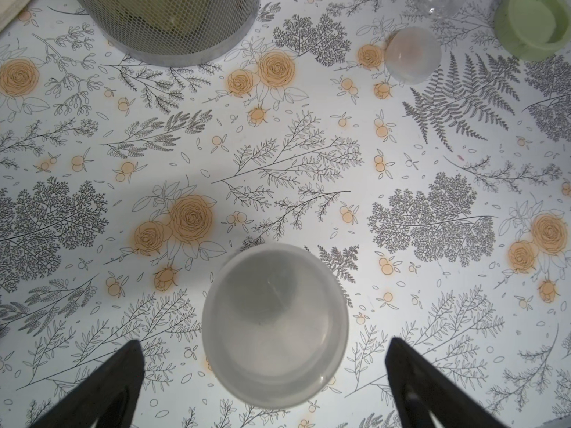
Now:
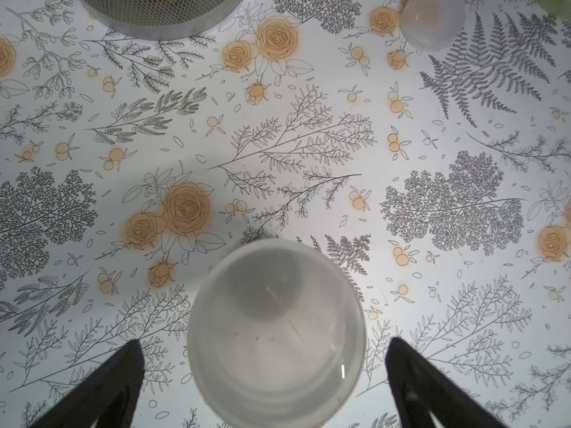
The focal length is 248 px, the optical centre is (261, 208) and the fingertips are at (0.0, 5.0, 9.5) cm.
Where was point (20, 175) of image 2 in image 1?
[37, 184]
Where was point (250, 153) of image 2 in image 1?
[250, 170]
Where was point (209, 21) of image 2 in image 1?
[216, 52]
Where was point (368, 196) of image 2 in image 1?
[356, 210]
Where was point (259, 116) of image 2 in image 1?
[259, 137]
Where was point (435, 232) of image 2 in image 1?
[417, 245]
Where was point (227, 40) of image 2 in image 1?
[231, 69]
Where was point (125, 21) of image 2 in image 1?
[141, 49]
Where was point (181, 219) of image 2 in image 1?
[186, 228]
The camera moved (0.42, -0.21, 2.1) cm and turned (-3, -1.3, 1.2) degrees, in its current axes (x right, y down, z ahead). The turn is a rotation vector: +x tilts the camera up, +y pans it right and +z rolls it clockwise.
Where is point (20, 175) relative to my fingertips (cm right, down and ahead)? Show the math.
Same point in image 1: (37, 184)
Lens distortion: small
Without the rotation = (37, 184) rotated by (3, 1.3, -1.2) degrees = (45, 176)
Parallax in x = 45 - 20 = 25 px
Pixels from centre = 45 - 261 = -216 px
Depth = (focal length * move right - pixels from centre * move ahead) / parallax = (248 * 0.42 - (-216) * 2.1) / 25 = (104.16 - (-453.6)) / 25 = 557.76 / 25 = 22.3 cm
Right of the camera ≈ -21.8 cm
Down from the camera ≈ -2.8 cm
Offset = (right, down, depth) - fingertips = (-21.8, -2.8, 22.3) - (0.0, 5.0, 9.5) = (-21.8, -7.8, 12.8) cm
Would closing now pinch that exact spot? no
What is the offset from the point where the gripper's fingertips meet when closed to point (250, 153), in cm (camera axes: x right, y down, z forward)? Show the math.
Same point in image 1: (250, 170)
Lens distortion: small
Without the rotation = (250, 170) rotated by (3, 1.3, -1.2) degrees = (255, 157)
Parallax in x = 255 - 250 = 5 px, too small to triangulate
Estimated depth ≈ 22.5 cm
Right of the camera ≈ -1.0 cm
Down from the camera ≈ -4.7 cm
Offset = (right, down, depth) - fingertips = (-1.0, -4.7, 22.5) - (0.0, 5.0, 9.5) = (-1.0, -9.7, 13.0) cm
Would closing now pinch that exact spot? no
